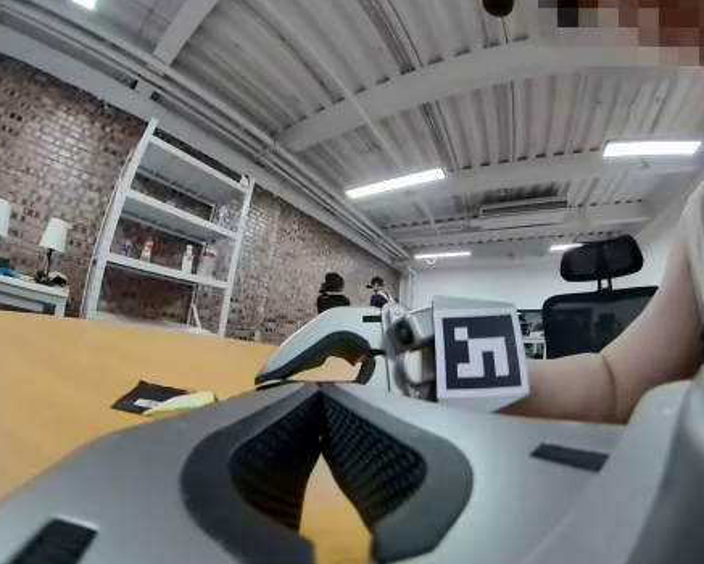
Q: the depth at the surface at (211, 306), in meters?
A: The surface at (211, 306) appears at a camera distance of 2.227 meters.
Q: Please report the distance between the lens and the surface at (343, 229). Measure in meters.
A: Looking through the camera, the surface at (343, 229) is about 4.346 meters away.
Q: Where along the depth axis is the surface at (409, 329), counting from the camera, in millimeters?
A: Relative to the camera, the surface at (409, 329) sits at a depth of 180 millimeters.
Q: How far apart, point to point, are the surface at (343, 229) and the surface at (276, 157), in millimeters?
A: Measured point to point, the surface at (343, 229) and the surface at (276, 157) are 2044 millimeters apart.
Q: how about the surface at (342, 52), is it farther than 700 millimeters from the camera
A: yes
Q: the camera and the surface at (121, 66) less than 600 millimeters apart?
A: no
